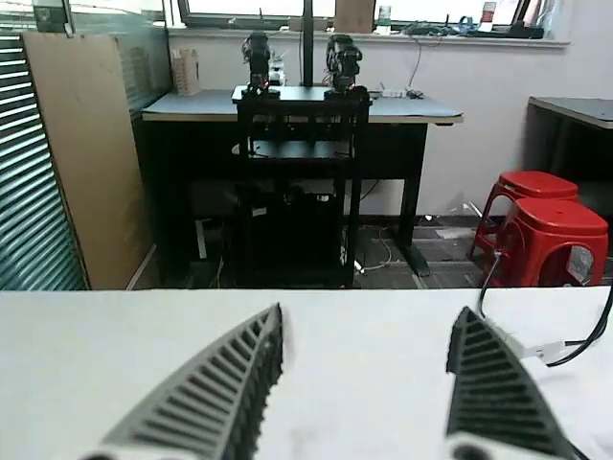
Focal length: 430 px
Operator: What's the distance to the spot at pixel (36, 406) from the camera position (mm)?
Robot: ~334 mm
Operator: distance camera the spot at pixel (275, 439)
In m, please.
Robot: ~0.315 m
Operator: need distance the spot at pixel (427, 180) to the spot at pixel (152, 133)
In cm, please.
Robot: ~134.2 cm
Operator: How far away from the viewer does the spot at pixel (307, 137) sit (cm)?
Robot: ~144.2 cm
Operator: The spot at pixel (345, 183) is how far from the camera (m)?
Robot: ~1.505 m
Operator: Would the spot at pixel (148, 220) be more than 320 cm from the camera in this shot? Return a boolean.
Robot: false
